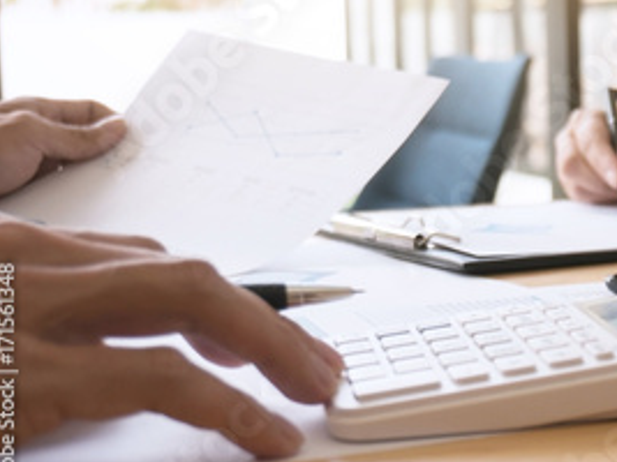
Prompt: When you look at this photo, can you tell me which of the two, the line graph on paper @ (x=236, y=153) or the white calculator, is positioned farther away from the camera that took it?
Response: Comparing the white calculator and the line graph on paper @ (x=236, y=153), the more distant object is the line graph on paper.

